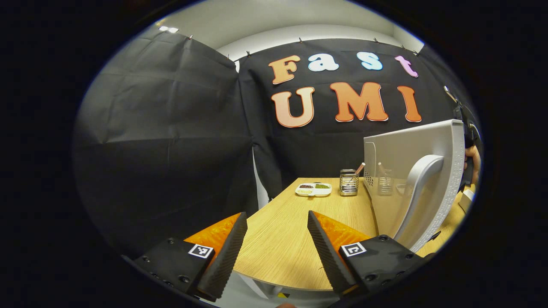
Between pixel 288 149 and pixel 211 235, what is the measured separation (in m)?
0.940

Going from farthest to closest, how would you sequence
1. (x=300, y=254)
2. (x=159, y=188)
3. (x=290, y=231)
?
(x=159, y=188)
(x=290, y=231)
(x=300, y=254)

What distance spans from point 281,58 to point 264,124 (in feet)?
2.278

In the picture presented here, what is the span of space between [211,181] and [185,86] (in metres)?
0.621

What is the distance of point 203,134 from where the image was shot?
638mm

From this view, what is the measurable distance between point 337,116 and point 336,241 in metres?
0.891

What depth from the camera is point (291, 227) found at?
31.7cm

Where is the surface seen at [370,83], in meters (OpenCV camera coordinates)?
(0.666, -0.576, 0.643)

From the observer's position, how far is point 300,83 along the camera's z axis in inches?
33.60

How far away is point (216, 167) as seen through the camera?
716 mm

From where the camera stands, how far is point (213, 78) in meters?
0.742

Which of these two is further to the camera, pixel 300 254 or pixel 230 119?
pixel 230 119

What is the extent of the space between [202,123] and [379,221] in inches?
33.44

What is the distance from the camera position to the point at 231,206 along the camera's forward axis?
81.7cm

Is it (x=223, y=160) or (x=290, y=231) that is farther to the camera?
(x=223, y=160)

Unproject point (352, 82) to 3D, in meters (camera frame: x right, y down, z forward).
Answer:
(0.537, -0.575, 0.702)

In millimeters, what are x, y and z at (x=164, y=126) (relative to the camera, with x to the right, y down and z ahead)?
(-475, -145, 439)

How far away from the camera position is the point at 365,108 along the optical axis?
703 mm

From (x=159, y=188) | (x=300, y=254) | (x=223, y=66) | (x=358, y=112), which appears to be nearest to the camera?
(x=300, y=254)

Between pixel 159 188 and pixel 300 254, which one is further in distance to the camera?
pixel 159 188

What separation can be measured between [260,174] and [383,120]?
3.448 ft

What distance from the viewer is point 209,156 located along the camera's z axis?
2.184 feet

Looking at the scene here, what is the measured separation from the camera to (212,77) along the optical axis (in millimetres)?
728
